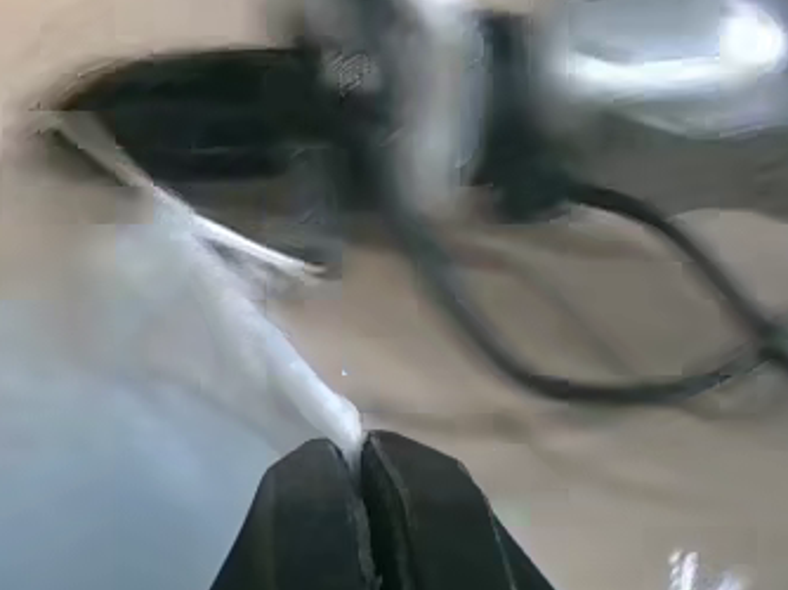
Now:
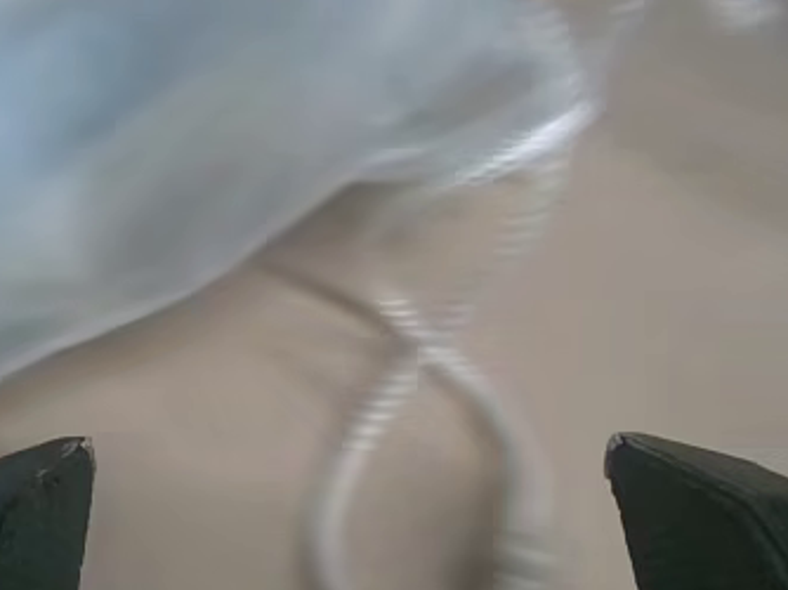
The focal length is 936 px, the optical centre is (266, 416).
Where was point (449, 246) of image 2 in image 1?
out of view
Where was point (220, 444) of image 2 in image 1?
out of view
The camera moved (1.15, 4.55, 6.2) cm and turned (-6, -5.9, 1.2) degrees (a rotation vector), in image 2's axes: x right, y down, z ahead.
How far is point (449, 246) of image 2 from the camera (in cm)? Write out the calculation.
Match in image 1: out of view, so can't triangulate
Depth by eye ≈ 14.9 cm
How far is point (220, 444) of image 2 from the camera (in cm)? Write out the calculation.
Match in image 1: out of view, so can't triangulate
Depth by eye ≈ 13.1 cm
